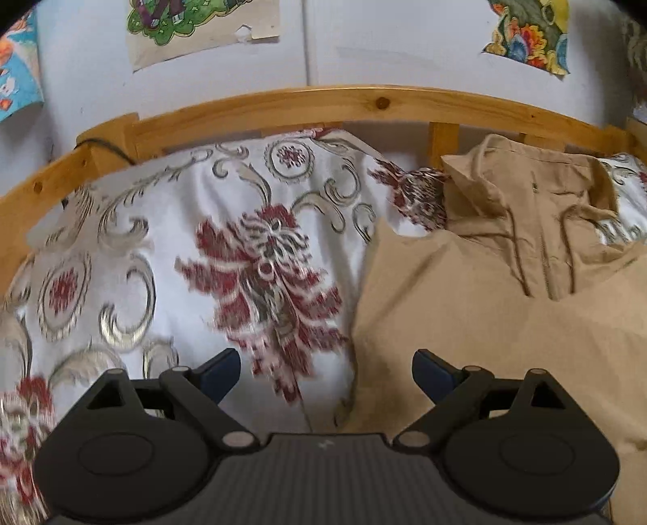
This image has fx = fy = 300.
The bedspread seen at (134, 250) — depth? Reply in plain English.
I'd say 208 mm.

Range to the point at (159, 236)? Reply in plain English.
That's 220 mm.

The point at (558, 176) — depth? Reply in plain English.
The camera is 337 mm from the point at (558, 176).

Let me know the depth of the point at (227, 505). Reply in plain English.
Depth: 38 mm.

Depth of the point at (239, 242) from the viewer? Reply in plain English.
Looks like 246 mm.

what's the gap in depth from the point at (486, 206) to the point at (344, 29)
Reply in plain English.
Approximately 54 mm.

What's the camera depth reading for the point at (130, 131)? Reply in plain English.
Estimated at 347 mm.

